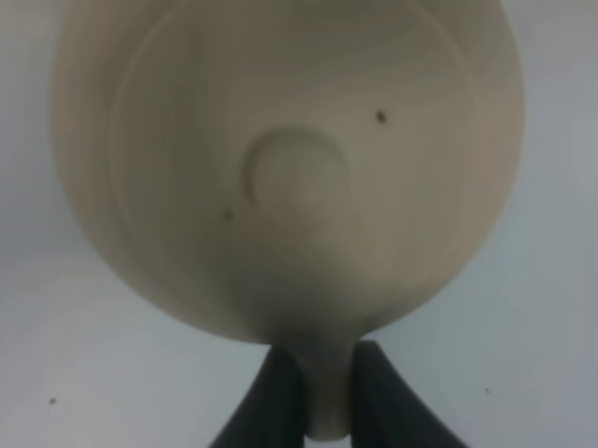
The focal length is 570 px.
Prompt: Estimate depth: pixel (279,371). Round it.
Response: 0.10 m

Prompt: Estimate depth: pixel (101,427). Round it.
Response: 0.28 m

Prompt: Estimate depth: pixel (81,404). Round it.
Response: 0.26 m

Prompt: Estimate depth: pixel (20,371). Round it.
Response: 0.22 m

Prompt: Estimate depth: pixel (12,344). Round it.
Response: 0.21 m

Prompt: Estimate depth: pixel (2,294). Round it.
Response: 0.20 m

